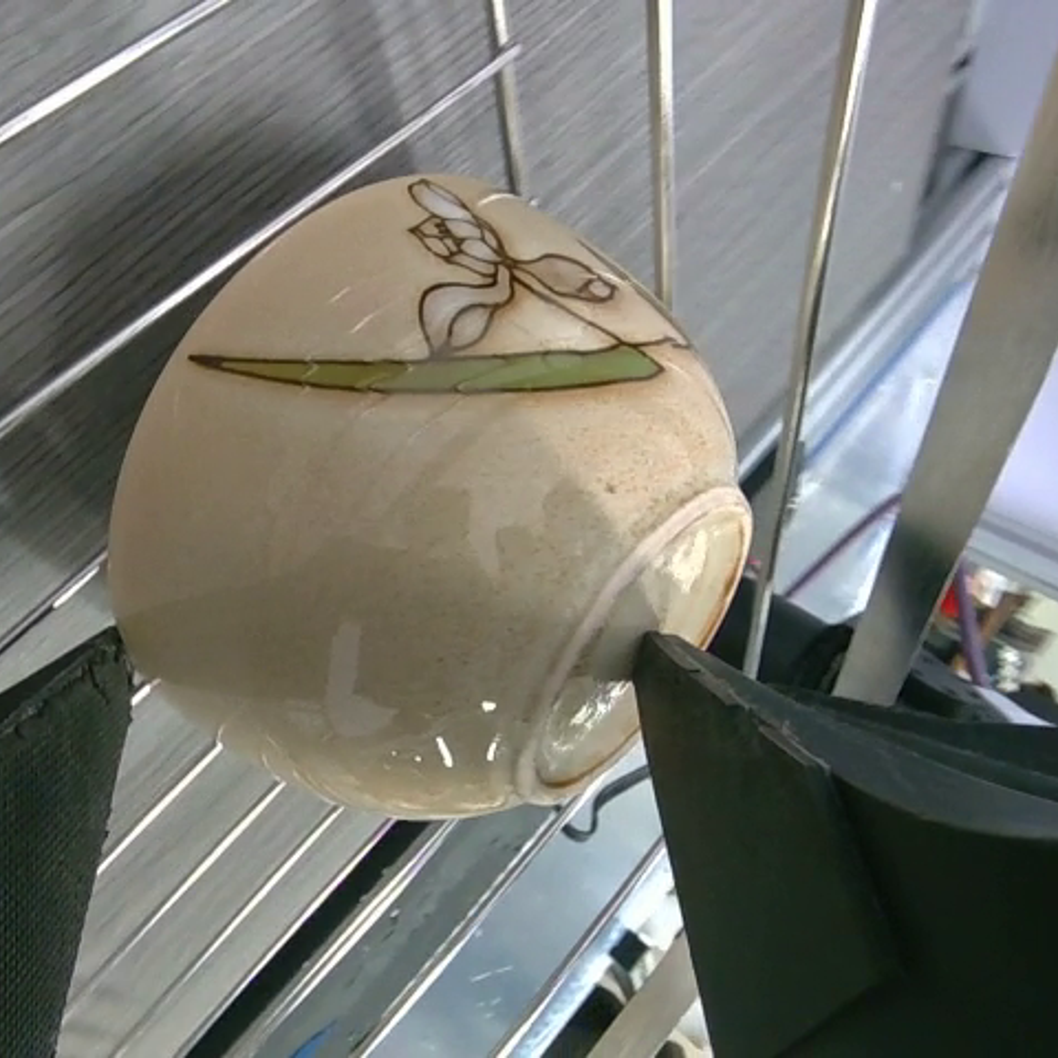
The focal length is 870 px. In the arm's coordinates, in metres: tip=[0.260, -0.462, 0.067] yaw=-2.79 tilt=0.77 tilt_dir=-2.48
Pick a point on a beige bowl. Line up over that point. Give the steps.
Beige bowl: at (430, 468)
Where the gripper would land: (390, 639)
Error right in the picture ≈ -0.006 m, ignoring height (the point only appears right of the landing spot because of the viewpoint)
Error up in the picture ≈ 0.046 m
Picture right, in the arm's axes = (cos(yaw), sin(yaw)) = (cos(-2.79), sin(-2.79)) = (-0.939, -0.344)
Picture up, in the arm's axes = (-sin(yaw), cos(yaw)) = (0.344, -0.939)
Move = error right × picture right + error up × picture up = -0.006 × (-0.939, -0.344) + 0.046 × (0.344, -0.939) = (0.021, -0.041) m
Target = tip + move = (0.260, -0.462) + (0.021, -0.041) = (0.281, -0.503) m
Length of the move = √(0.021² + (-0.041)²) = 0.046 m
Already lined up (within 0.02 m)? 0.046 ≥ 0.02, so no
